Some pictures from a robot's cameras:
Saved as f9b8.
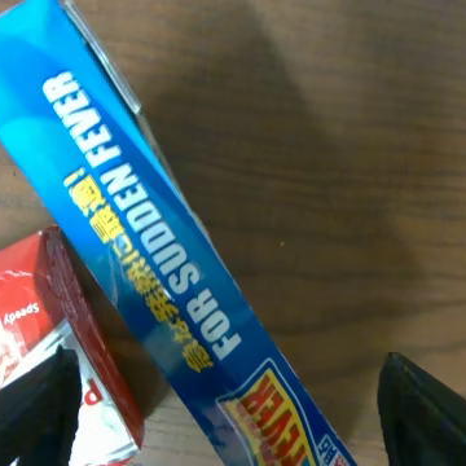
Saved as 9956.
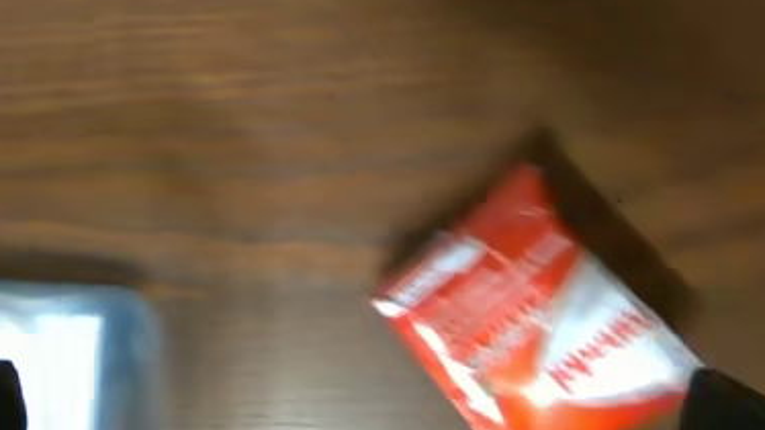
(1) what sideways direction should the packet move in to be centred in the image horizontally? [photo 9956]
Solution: Left.
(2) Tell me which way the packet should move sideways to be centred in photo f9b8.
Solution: Right.
